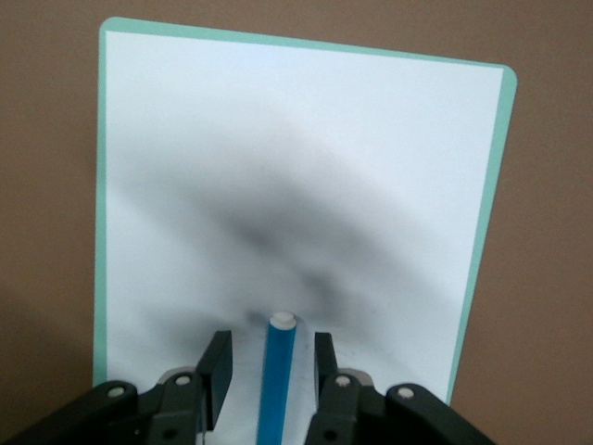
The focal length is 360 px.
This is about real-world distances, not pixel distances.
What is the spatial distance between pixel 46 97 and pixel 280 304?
0.570ft

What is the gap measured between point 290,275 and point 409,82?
4.90 inches

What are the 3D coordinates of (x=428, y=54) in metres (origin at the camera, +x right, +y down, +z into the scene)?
(0.069, -0.091, 0.190)

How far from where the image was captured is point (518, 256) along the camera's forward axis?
0.682 ft

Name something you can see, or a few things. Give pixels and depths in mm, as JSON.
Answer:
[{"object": "blue marker", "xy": [276, 371], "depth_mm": 206}]

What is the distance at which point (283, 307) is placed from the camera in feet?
0.695

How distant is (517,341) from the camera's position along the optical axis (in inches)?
8.52

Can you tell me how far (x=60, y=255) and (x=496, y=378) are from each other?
0.274 m

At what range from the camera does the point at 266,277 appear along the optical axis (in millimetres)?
209

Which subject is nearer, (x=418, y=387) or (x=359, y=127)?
(x=418, y=387)

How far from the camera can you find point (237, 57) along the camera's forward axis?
0.190 meters

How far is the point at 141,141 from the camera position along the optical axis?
19.7cm

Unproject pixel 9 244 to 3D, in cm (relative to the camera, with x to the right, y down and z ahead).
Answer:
(-17.0, 1.2, 20.9)

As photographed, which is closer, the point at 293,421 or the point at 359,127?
the point at 359,127

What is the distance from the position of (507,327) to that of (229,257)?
17.2 centimetres

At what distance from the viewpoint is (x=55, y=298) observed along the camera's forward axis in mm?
214

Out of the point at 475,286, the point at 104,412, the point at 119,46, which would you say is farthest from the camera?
the point at 475,286

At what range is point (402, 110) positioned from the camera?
193 millimetres
